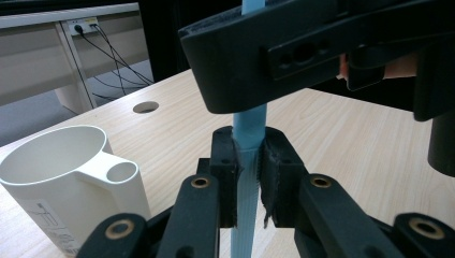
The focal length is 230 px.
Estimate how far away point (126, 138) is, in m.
0.366
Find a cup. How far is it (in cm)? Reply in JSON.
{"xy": [73, 185], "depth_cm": 16.4}
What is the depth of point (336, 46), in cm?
6.3
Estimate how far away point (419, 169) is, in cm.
29.0
